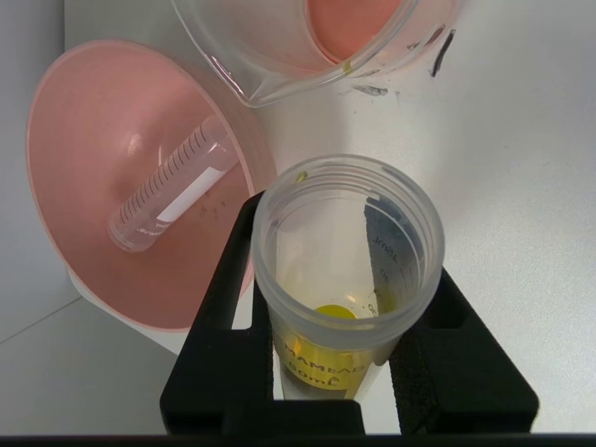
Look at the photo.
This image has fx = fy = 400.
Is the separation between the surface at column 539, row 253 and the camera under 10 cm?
nope
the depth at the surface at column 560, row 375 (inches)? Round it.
about 9 in
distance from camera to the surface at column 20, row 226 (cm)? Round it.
about 30 cm
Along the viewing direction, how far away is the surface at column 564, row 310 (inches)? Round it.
about 8 in
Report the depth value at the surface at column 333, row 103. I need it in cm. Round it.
about 22 cm
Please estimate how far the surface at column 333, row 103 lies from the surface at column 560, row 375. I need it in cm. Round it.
about 20 cm
